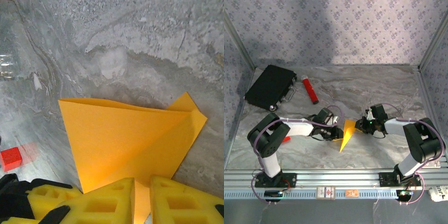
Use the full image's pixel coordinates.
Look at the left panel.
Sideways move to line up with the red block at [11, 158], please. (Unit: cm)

left by 25.1

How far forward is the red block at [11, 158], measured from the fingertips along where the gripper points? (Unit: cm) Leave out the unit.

21.9

